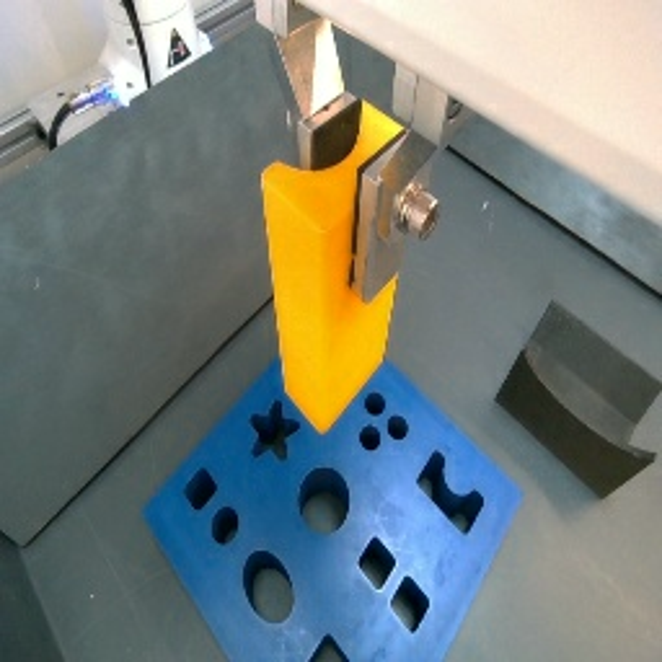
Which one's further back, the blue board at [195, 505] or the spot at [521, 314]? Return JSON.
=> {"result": "spot at [521, 314]"}
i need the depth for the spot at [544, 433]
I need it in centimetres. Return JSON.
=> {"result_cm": 40.2}
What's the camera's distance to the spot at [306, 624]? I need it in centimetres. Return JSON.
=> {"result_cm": 30.0}
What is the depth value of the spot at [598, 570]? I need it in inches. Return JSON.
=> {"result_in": 14.1}
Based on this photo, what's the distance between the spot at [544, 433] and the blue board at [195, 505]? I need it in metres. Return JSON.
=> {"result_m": 0.341}
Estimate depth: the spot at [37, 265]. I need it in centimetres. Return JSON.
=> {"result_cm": 33.1}
